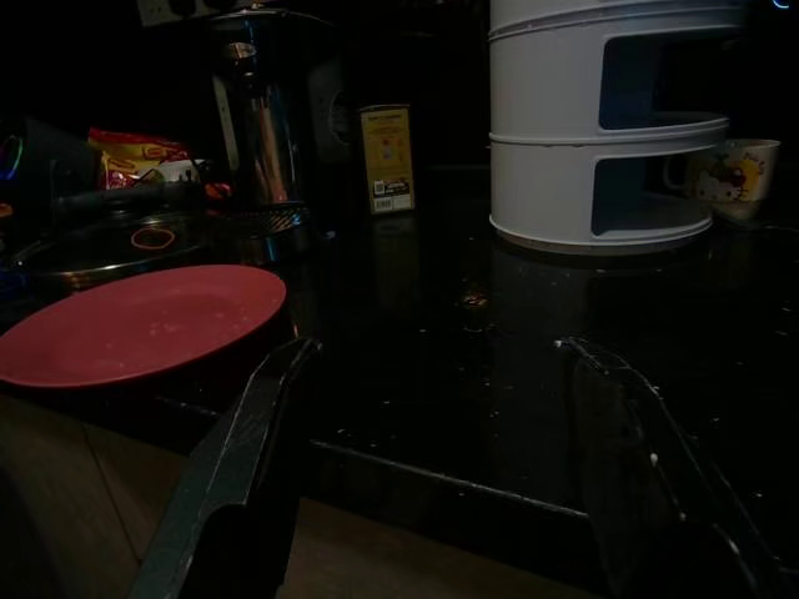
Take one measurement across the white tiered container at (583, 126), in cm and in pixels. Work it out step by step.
Physical size ≈ 21.7 cm
Endpoints: (492, 126), (725, 126)
Size in the image = 725 - 492 = 233 px
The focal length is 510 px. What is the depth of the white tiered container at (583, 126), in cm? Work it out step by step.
Depth = focal length × physical size / size in the image = 510 × 21.7 / 233 = 47.5 cm
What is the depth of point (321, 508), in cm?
32.2
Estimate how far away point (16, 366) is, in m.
0.341
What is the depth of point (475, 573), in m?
0.283
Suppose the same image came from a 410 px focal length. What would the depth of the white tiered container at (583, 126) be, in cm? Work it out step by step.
Depth = focal length × physical size / size in the image = 410 × 21.7 / 233 = 38.2 cm
